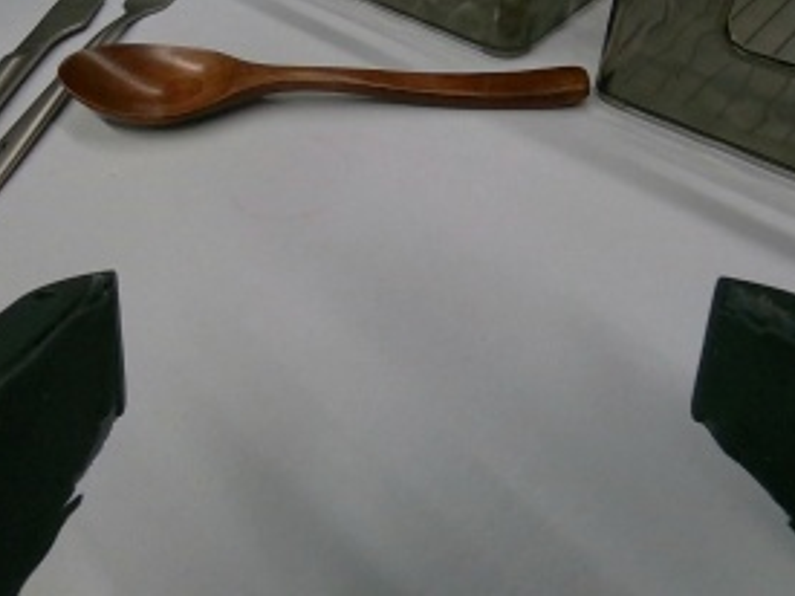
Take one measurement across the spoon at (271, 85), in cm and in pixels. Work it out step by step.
Real span ≈ 17.7 cm
Opposite edges: (65, 85), (588, 85)
Span in pixels = 588 − 65 = 523 px
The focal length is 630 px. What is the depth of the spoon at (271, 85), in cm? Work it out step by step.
Depth = focal length × real span / span in pixels = 630 × 17.7 / 523 = 21.3 cm
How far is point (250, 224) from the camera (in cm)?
18.8
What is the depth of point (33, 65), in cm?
25.6
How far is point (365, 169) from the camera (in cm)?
19.8
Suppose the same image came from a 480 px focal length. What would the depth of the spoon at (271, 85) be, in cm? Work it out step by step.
Depth = focal length × real span / span in pixels = 480 × 17.7 / 523 = 16.2 cm
